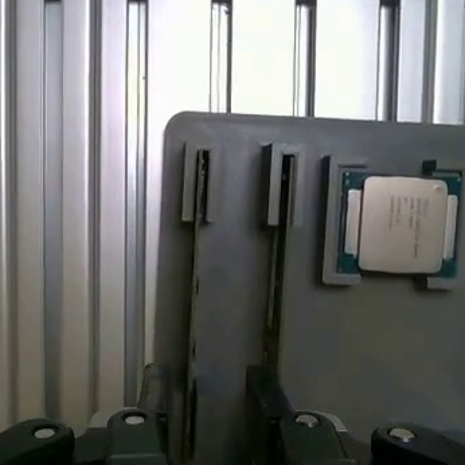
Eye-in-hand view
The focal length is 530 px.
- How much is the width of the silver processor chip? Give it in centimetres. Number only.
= 3.8
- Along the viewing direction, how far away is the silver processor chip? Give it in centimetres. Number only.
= 23.1
